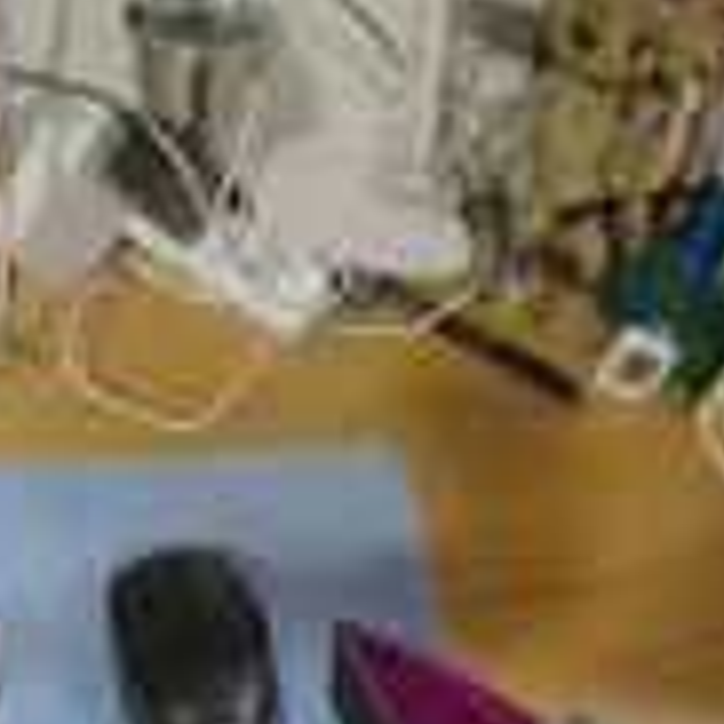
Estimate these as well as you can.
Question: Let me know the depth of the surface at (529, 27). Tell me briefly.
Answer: The camera is 18.8 inches from the surface at (529, 27).

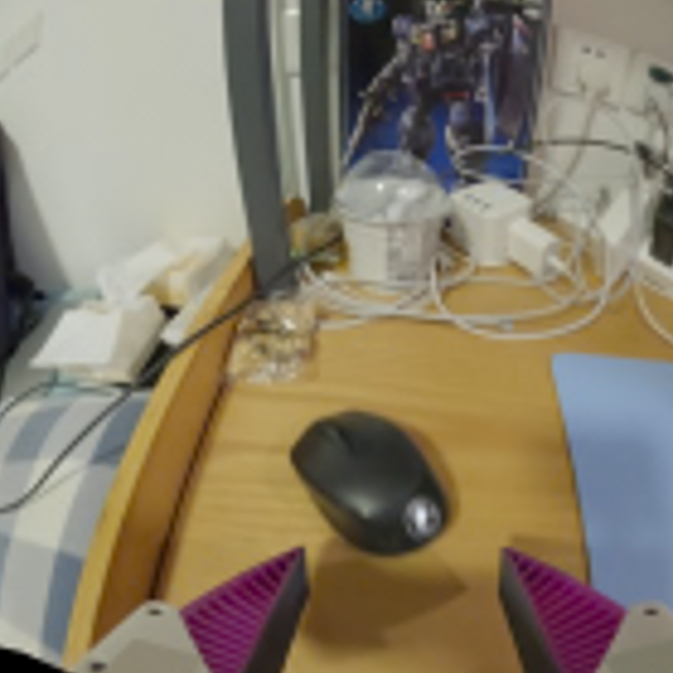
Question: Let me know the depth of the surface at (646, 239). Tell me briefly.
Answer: The camera is 13.5 inches from the surface at (646, 239).

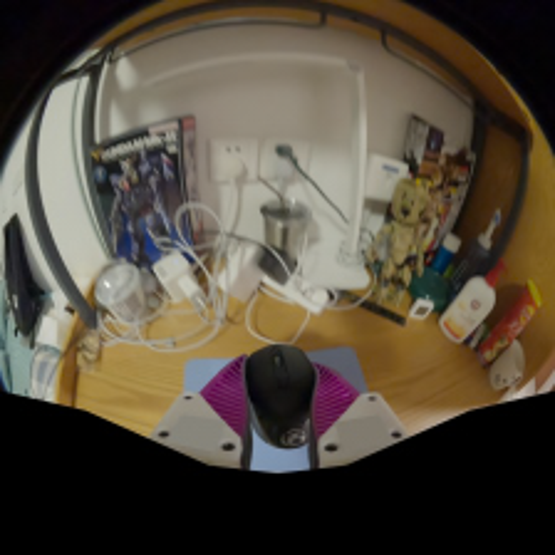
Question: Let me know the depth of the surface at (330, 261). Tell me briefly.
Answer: The camera is 18.1 inches from the surface at (330, 261).

